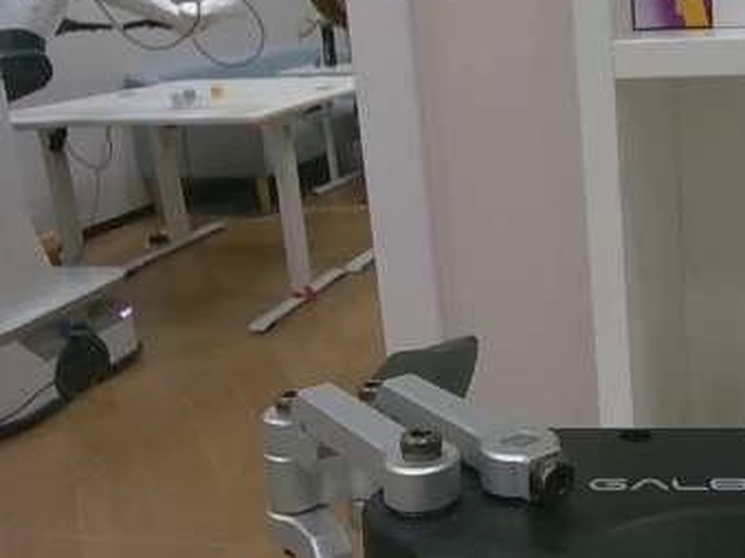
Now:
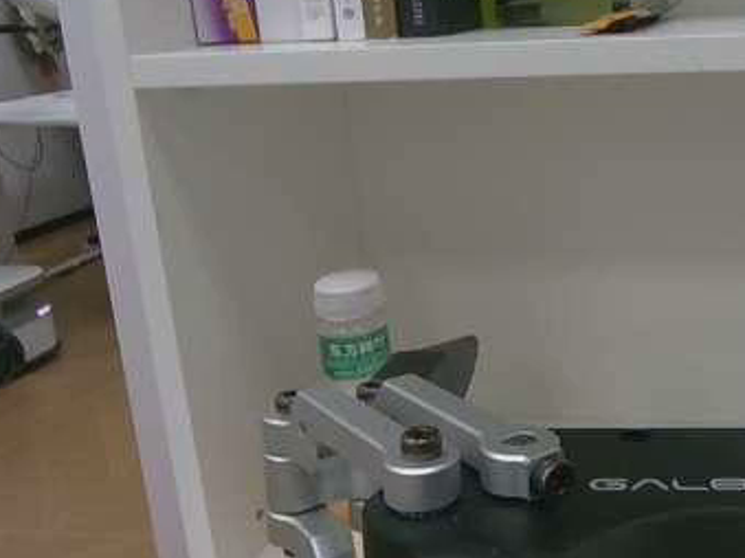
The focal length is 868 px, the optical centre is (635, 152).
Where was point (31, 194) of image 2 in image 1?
[98, 193]
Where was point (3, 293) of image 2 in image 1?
[91, 294]
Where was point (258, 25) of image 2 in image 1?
[711, 8]
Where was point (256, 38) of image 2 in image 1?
[706, 23]
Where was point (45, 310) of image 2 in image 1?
[127, 312]
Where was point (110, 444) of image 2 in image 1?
[211, 451]
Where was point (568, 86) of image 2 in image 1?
out of view
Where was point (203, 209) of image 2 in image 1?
[635, 217]
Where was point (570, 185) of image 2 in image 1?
out of view
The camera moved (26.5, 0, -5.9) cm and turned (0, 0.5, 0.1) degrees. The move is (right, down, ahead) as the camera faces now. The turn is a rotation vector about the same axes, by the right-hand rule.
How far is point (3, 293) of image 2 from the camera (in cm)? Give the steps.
Same point in image 1: (91, 294)
Lens distortion: too large to triangulate
Depth by eye ≈ 251.3 cm
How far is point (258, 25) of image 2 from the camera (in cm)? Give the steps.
Same point in image 1: (711, 8)
Lens distortion: small
Without the rotation = (711, 8) rotated by (0, -0.5, -0.1) degrees = (703, 8)
Shift in x = 703 - 258 = 445 px
Pixels from centre = 703 - 635 = 68 px
Depth = (focal length · move right - pixels from centre · move ahead) / shift = (868 · 26.5 - 68 · (-5.9)) / 445 = (23002 - (-401.2)) / 445 = 23403.2 / 445 = 52.6 cm
